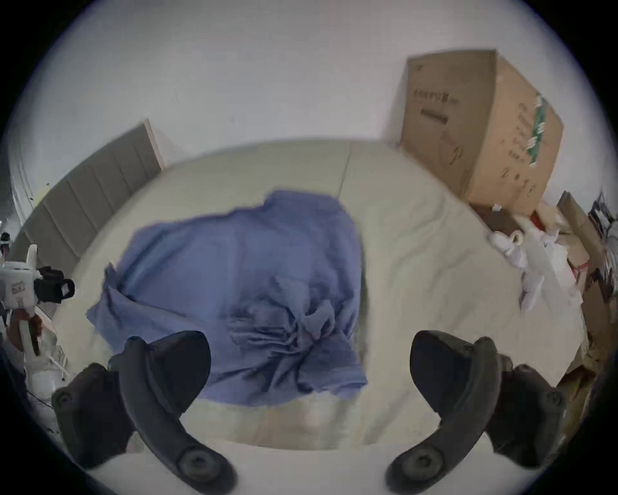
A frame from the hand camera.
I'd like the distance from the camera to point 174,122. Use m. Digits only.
0.743
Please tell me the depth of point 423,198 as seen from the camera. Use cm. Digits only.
43.9
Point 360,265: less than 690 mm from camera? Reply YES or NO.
YES.
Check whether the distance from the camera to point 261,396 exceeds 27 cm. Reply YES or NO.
NO.
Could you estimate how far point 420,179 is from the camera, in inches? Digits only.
20.7
